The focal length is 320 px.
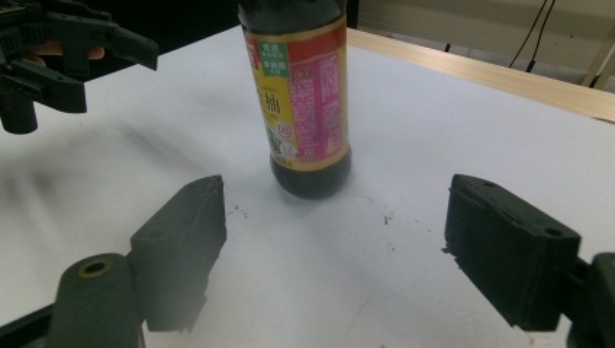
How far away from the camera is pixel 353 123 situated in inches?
12.62

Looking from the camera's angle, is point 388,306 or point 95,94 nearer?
point 388,306

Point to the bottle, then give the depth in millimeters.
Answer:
(302,93), 184 millimeters

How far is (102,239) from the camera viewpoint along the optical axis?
0.244 metres

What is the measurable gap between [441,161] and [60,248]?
0.314 metres

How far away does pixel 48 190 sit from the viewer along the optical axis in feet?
0.969

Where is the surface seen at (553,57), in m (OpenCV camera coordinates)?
(0.956, -0.452, 1.213)

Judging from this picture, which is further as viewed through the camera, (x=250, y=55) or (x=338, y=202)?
(x=338, y=202)

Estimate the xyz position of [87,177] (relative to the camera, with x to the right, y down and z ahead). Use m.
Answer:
(-0.212, 0.004, 0.303)

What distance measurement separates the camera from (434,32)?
1449 millimetres

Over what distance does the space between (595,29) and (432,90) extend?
1.206 meters

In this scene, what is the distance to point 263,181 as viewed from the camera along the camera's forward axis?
273 mm

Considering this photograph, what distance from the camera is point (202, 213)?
7.8cm

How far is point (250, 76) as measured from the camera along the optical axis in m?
0.426

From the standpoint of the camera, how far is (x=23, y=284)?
0.728ft

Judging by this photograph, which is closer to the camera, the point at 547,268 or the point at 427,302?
the point at 547,268

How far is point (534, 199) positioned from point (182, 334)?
0.841 feet

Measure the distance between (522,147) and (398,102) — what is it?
12.5cm
